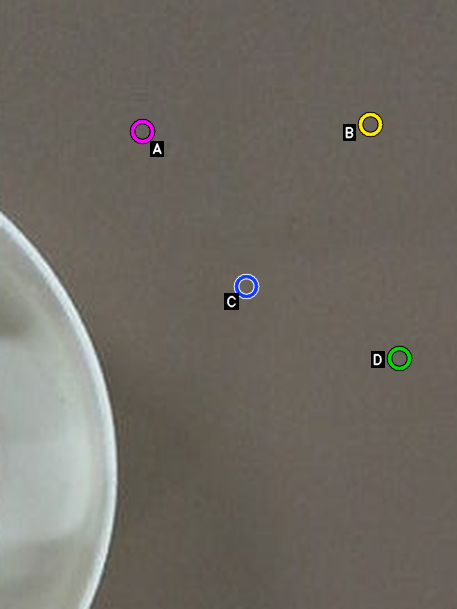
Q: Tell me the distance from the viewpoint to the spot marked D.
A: 23 cm
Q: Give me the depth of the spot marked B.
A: 24 cm
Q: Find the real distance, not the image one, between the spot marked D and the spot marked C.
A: 4 cm
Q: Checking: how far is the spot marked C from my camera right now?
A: 23 cm
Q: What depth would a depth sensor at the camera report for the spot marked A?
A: 24 cm
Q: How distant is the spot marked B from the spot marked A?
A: 5 cm
